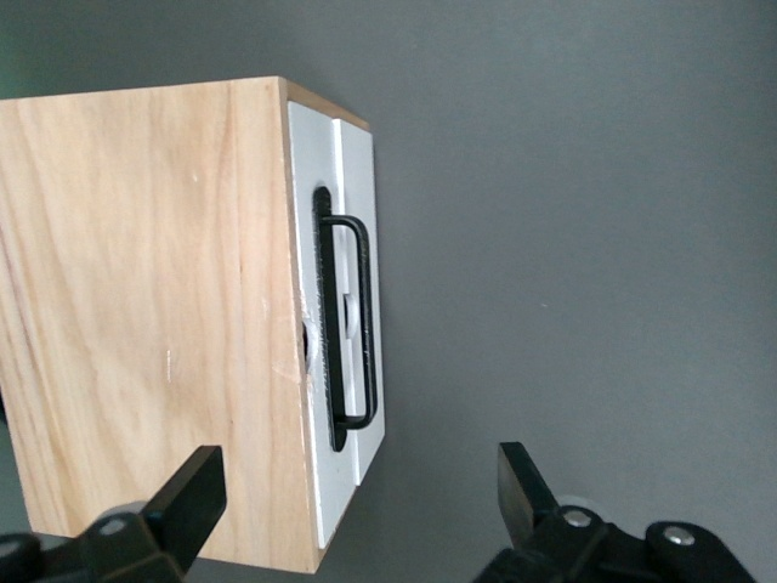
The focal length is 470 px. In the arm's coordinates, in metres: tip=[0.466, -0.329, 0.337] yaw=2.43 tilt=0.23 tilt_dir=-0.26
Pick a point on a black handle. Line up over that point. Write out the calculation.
Black handle: pixel (368, 322)
Going straight down, the gripper lands at: (449, 294)
Gap right in the picture ~ -0.049 m
Gap up in the picture ~ 0.005 m (measured in the arm's xy plane; from this camera angle, the point appears below the landing spot)
Picture right, in the arm's axes = (cos(yaw), sin(yaw)) = (cos(2.43), sin(2.43)) = (-0.757, 0.653)
Picture up, in the arm's axes = (-sin(yaw), cos(yaw)) = (-0.653, -0.757)
Move = gap right * picture right + gap up * picture up = -0.049 * (-0.757, 0.653) + 0.005 * (-0.653, -0.757) = (0.034, -0.036) m
New position = tip + move = (0.466, -0.329) + (0.034, -0.036) = (0.500, -0.365) m
Length of the move = sqrt(0.034**2 + (-0.036)**2) = 0.050 m
Already lined up (within 0.02 m)? 0.050 >= 0.02, so no
